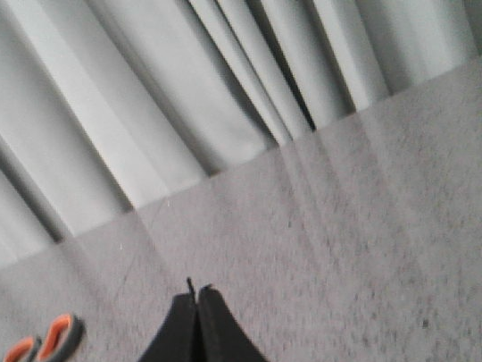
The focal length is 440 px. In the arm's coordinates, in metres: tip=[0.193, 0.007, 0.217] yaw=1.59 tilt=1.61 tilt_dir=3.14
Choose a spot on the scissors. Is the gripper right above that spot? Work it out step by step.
Scissors: at (30, 361)
Going straight down, the gripper lands: below the picture
Gap right in the picture ≈ -0.211 m
Gap up in the picture ≈ 0.215 m
Picture right, in the arm's axes = (cos(yaw), sin(yaw)) = (cos(1.59), sin(1.59)) = (-0.019, 1.000)
Picture up, in the arm's axes = (-sin(yaw), cos(yaw)) = (-1.000, -0.019)
Move = gap right · picture right + gap up · picture up = -0.211 · (-0.019, 1.000) + 0.215 · (-1.000, -0.019) = (-0.211, -0.215) m
Target = tip + move = (0.193, 0.007) + (-0.211, -0.215) = (-0.018, -0.208) m
Length of the move = √((-0.211)² + (-0.215)²) = 0.301 m
Lined up (within 0.02 m)? 0.301 ≥ 0.02, so no
